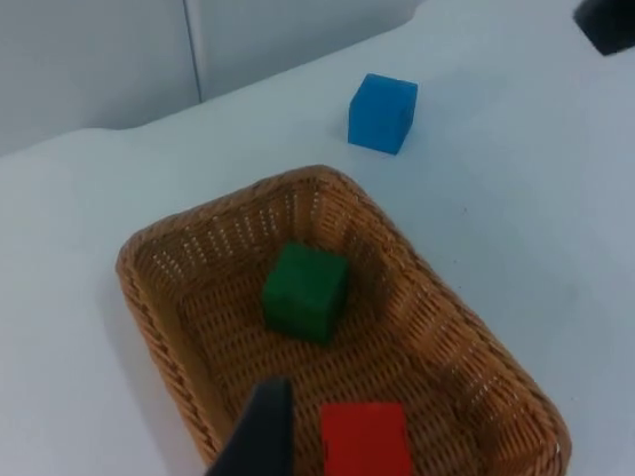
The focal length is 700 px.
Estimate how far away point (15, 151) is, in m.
0.681
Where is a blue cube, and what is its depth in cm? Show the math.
Pixel: (380, 114)
Edge pixels: (373, 149), (389, 77)
Apparent span = √((389 − 373)² + (149 − 77)²) = 74 px
Actual span ≈ 6.8 cm
Distance = focal length × actual span / apparent span = 700 × 6.8 / 74 = 64.3 cm
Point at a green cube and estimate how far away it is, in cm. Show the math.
Pixel: (306, 291)
Edge pixels: (292, 336), (317, 248)
Apparent span = √((317 − 292)² + (336 − 248)²) = 91 px
Actual span ≈ 6.7 cm
Distance = focal length × actual span / apparent span = 700 × 6.7 / 91 = 51.5 cm
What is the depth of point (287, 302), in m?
0.483
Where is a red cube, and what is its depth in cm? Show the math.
Pixel: (366, 447)
Edge pixels: (323, 446), (409, 446)
Apparent span = 409 − 323 = 86 px
Actual span ≈ 4.9 cm
Distance = focal length × actual span / apparent span = 700 × 4.9 / 86 = 39.9 cm
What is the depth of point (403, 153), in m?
0.658
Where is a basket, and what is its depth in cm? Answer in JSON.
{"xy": [166, 319], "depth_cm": 49.9}
